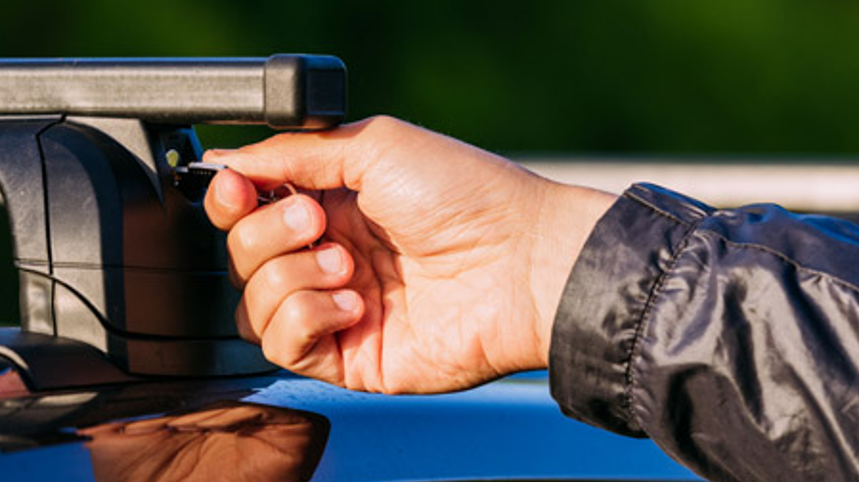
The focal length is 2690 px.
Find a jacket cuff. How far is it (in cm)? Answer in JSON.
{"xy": [615, 303], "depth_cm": 92.8}
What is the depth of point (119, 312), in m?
0.89
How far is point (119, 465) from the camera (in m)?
0.81
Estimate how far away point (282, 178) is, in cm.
98.0
